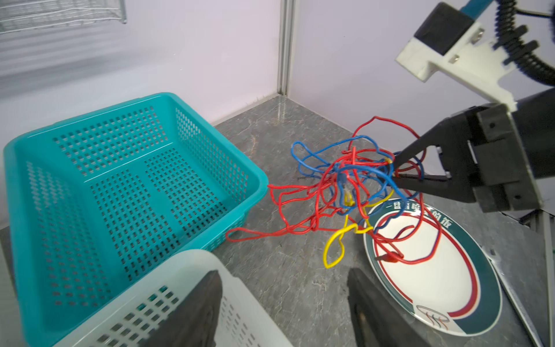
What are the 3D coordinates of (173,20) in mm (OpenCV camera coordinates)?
(-220, -286, 396)

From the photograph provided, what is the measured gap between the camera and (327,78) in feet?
1.960

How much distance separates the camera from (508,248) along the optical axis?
0.354 meters

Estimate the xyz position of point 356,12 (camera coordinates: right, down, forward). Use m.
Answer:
(0.182, -0.357, 0.471)

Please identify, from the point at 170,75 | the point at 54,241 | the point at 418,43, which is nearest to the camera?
the point at 418,43

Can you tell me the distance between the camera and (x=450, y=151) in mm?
159

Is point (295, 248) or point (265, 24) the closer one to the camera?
point (295, 248)

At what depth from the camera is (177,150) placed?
45.9cm

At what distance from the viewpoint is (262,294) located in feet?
0.925

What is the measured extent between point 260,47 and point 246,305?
61.1cm

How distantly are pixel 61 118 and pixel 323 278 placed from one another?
518 mm

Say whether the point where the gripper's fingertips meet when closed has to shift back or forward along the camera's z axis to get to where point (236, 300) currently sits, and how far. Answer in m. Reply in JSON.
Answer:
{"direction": "forward", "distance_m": 0.088}

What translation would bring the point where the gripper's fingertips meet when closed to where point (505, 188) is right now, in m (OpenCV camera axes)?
(0.146, -0.040, 0.032)

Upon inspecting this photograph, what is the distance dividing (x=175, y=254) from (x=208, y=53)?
1.486 ft

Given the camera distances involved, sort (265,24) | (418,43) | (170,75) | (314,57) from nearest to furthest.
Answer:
(418,43)
(170,75)
(265,24)
(314,57)

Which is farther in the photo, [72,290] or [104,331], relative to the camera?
[72,290]

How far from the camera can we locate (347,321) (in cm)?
26.8

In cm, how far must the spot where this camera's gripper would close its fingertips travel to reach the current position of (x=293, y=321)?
22.0

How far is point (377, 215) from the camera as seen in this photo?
0.364 meters

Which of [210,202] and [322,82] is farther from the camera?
[322,82]

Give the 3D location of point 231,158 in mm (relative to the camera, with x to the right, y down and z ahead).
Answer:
(-84, -20, 325)

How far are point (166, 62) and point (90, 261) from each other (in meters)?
0.371

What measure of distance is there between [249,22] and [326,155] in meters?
0.389

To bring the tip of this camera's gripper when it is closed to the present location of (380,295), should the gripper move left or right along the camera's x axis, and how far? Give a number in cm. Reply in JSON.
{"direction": "right", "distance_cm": 3.9}

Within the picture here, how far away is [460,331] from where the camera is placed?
0.251 metres

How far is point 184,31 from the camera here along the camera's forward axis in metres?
0.419

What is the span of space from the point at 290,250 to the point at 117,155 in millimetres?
398
